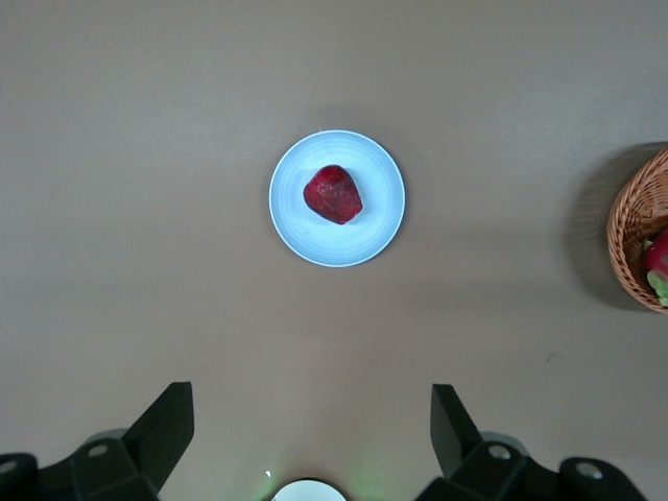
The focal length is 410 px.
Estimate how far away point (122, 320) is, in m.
0.676
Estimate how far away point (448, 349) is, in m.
0.646
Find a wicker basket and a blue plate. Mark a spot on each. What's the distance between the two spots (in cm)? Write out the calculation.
Wicker basket: at (639, 213), depth ≈ 55.7 cm
Blue plate: at (326, 242), depth ≈ 61.8 cm
Gap across the image ≈ 43.8 cm
Depth gap = 61.8 − 55.7 = 6.1 cm
Straight-line distance = √(gap across the image² + depth gap²) = √(43.8² + 6.1²) = 44.2 cm
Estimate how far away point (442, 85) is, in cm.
57.1
